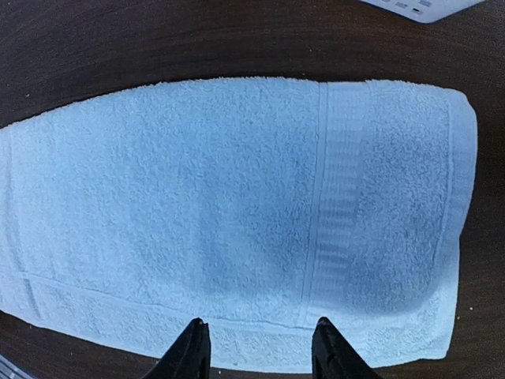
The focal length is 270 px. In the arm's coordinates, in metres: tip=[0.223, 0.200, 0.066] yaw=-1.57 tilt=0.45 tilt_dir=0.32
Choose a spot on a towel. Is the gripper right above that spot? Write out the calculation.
Towel: at (258, 207)
Going straight down, the gripper lands at: (274, 286)
Error right in the picture ≈ -0.008 m
Error up in the picture ≈ 0.045 m
Picture right, in the arm's axes = (cos(yaw), sin(yaw)) = (cos(-1.57), sin(-1.57)) = (0.001, -1.000)
Picture up, in the arm's axes = (-sin(yaw), cos(yaw)) = (1.000, 0.001)
Move = error right * picture right + error up * picture up = -0.008 * (0.001, -1.000) + 0.045 * (1.000, 0.001) = (0.045, 0.008) m
Target = tip + move = (0.223, 0.200) + (0.045, 0.008) = (0.268, 0.208) m
Length of the move = sqrt(0.045^2 + 0.008^2) = 0.046 m
Lined up (within 0.02 m)? 0.046 >= 0.02, so no
